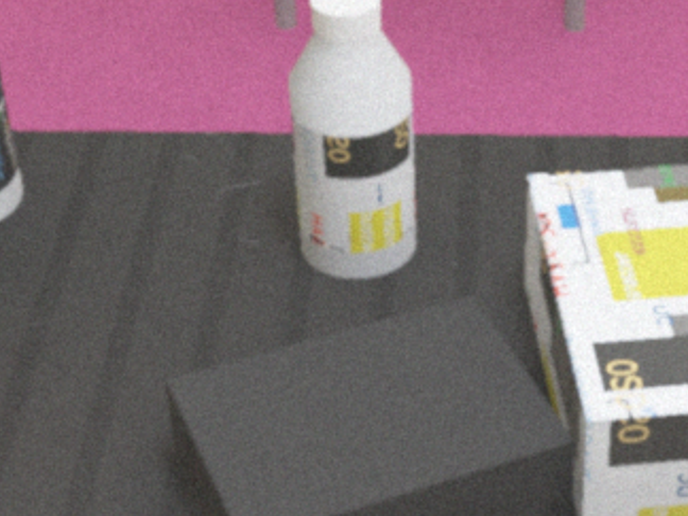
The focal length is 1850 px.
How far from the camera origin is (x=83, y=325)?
86.3 centimetres

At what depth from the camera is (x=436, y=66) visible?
2.374 meters

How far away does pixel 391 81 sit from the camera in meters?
0.830

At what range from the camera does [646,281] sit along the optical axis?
0.766 meters

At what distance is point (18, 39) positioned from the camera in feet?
8.095

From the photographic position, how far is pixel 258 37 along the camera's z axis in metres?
2.449

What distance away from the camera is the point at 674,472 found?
72.1 centimetres
